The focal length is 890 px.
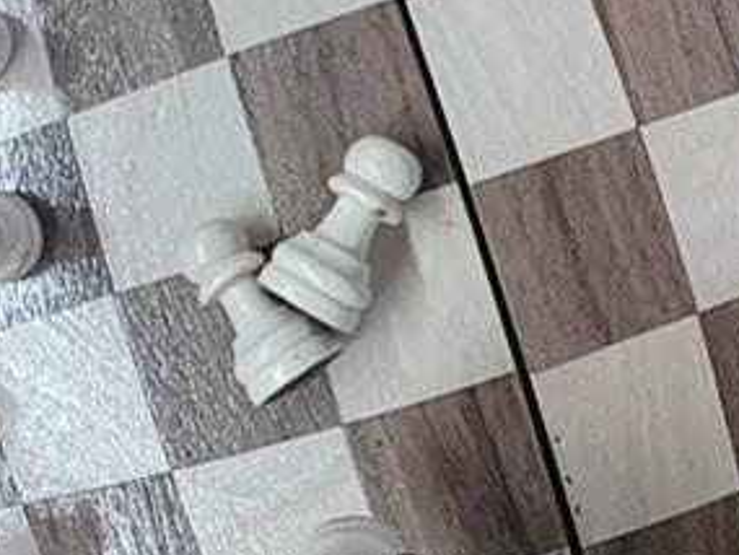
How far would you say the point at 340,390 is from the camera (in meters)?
0.139

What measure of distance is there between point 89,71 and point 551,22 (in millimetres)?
76

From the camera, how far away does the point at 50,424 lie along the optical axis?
0.474ft

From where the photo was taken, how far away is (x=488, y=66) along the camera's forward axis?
0.440ft

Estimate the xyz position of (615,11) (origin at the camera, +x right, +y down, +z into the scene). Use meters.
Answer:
(0.039, -0.041, 0.132)

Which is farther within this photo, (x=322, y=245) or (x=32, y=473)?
(x=32, y=473)

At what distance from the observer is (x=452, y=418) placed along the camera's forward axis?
13.8 centimetres

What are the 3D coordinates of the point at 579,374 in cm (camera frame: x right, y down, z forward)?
(3.2, 1.5, 13.6)

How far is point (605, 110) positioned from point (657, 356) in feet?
0.129

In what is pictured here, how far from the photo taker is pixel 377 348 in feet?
0.453

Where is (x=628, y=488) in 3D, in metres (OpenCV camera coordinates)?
(0.041, 0.034, 0.136)

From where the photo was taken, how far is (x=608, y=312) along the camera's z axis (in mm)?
135

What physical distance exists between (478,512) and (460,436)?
0.042ft

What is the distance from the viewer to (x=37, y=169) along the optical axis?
0.465 feet

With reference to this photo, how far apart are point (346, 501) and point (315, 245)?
1.72 inches

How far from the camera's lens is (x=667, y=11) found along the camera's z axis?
0.131 metres

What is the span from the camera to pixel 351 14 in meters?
0.135

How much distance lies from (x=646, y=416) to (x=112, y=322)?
8.7cm

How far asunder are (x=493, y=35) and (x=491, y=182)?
2.3 centimetres
